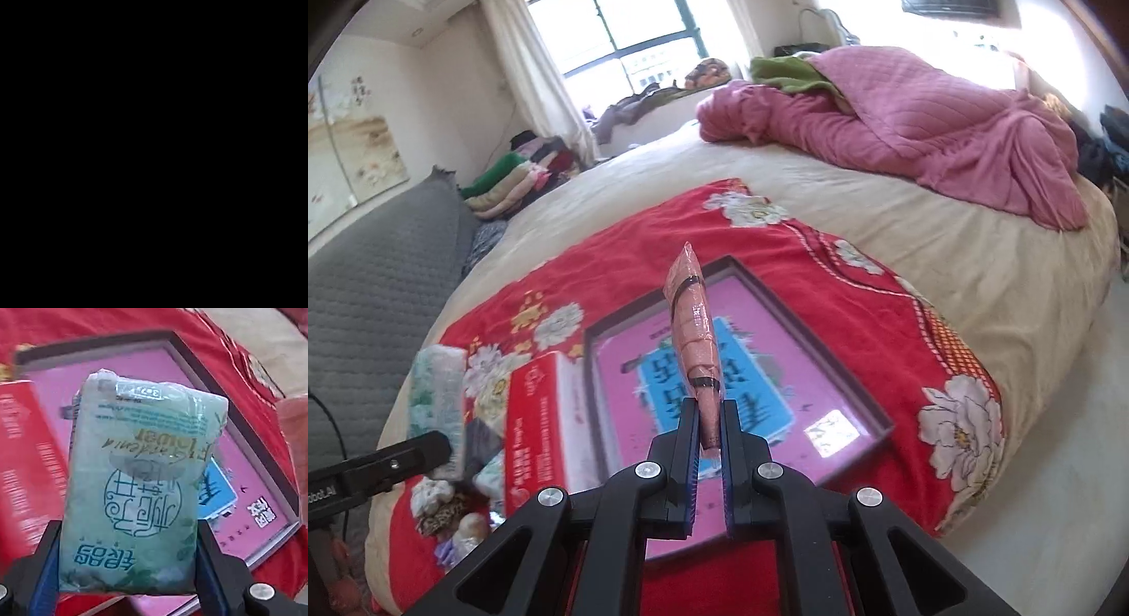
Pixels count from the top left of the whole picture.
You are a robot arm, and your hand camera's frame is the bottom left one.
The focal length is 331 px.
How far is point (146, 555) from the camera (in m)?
0.10
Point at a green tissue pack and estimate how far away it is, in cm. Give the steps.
Pixel: (141, 482)
Edges: (132, 594), (153, 382)
Size in pixels = √((153 − 132)² + (594 − 382)²) = 213 px
Physical size ≈ 7.1 cm
Distance from the camera = focal length × physical size / size in pixels = 331 × 7.1 / 213 = 11.0 cm
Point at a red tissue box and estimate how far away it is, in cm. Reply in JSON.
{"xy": [15, 465], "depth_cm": 20.8}
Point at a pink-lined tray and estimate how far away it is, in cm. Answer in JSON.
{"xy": [171, 347], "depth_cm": 44.1}
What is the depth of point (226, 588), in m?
0.08
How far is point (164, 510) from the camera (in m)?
0.10
